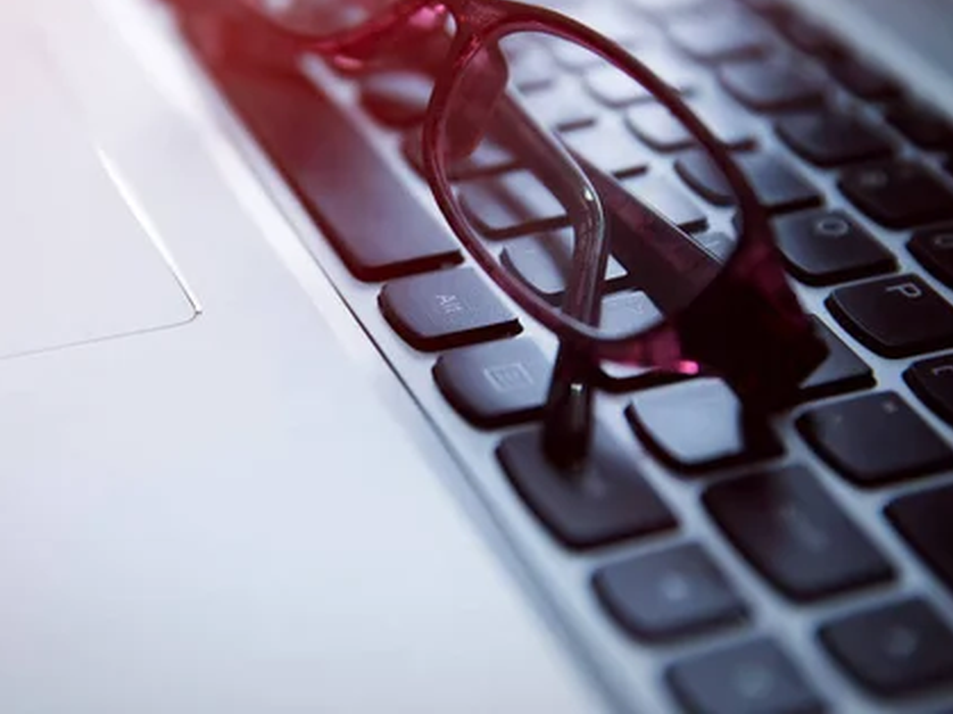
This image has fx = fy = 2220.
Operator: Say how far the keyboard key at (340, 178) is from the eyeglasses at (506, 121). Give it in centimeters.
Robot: A straight line from the keyboard key at (340, 178) to the eyeglasses at (506, 121) would be 3.1 cm long.
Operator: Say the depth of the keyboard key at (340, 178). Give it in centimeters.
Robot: Relative to the camera, the keyboard key at (340, 178) sits at a depth of 39.8 cm.
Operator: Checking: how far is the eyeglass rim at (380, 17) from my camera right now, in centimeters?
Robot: The camera depth at the eyeglass rim at (380, 17) is 41.4 cm.
